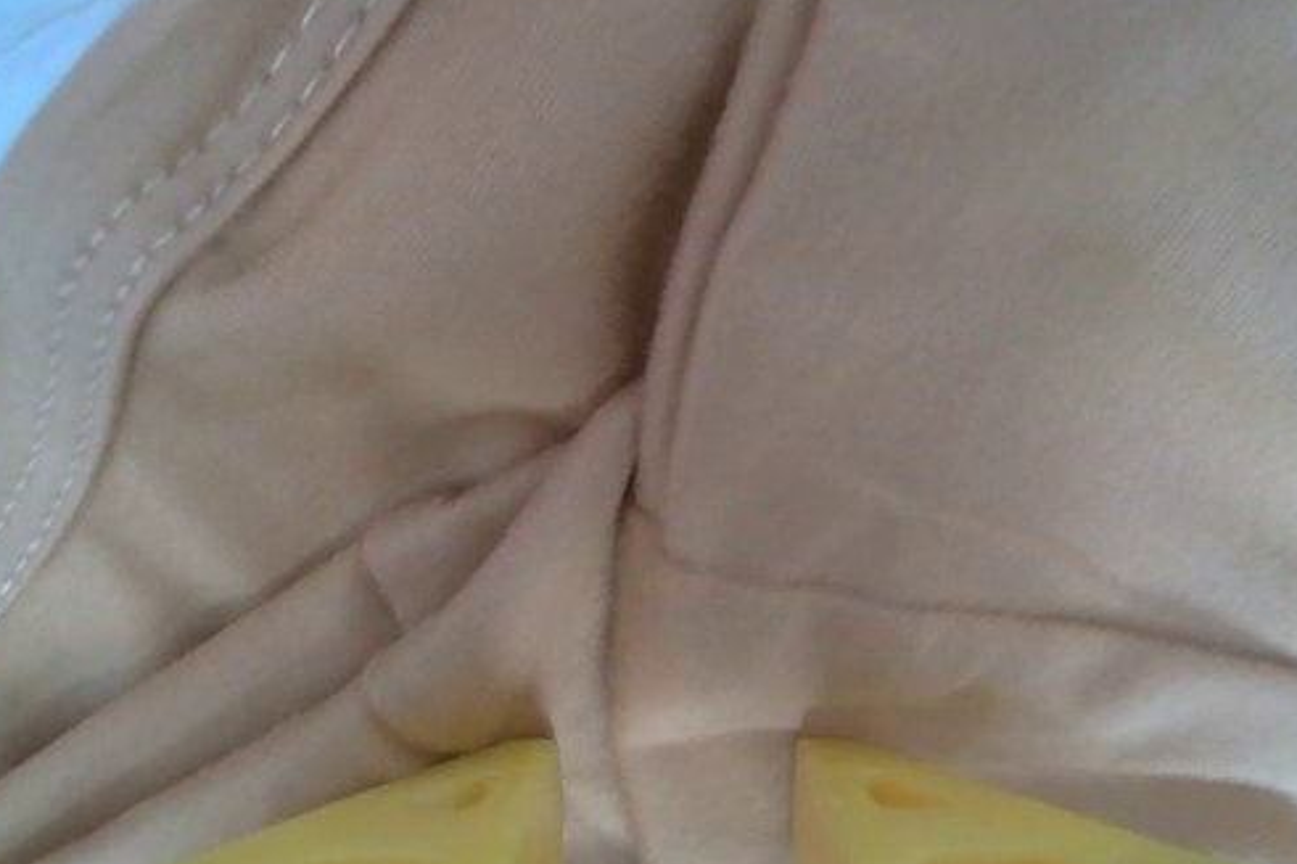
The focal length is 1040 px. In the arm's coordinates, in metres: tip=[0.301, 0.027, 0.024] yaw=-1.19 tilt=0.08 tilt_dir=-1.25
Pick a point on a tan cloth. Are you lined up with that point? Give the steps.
Tan cloth: pixel (674, 268)
Spot straight below the gripper: (675, 778)
Offset right in the image ≈ 0.001 m
Offset up in the image ≈ 0.048 m
Image right, in the arm's axes = (cos(yaw), sin(yaw)) = (cos(-1.19), sin(-1.19)) = (0.372, -0.928)
Image up, in the arm's axes = (-sin(yaw), cos(yaw)) = (0.928, 0.372)
Move = offset right · image right + offset up · image up = 0.001 · (0.372, -0.928) + 0.048 · (0.928, 0.372) = (0.045, 0.017) m
Goal = tip + move = (0.301, 0.027) + (0.045, 0.017) = (0.346, 0.044) m
Length of the move = √(0.045² + 0.017²) = 0.048 m
Lined up (within 0.02 m)? 0.048 ≥ 0.02, so no
